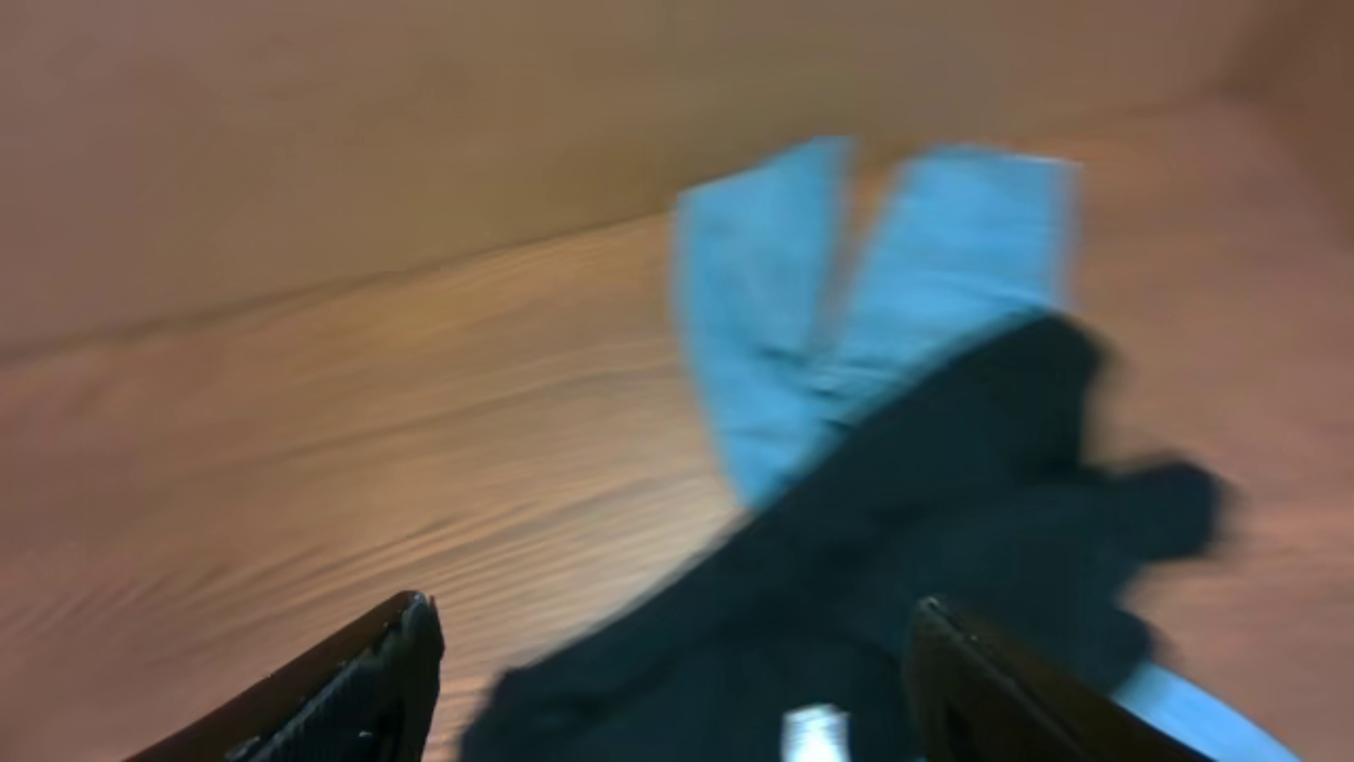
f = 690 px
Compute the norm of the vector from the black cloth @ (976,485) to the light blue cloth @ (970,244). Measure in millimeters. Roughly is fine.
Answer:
~223 millimetres
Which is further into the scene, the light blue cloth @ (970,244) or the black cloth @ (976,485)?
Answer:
the light blue cloth
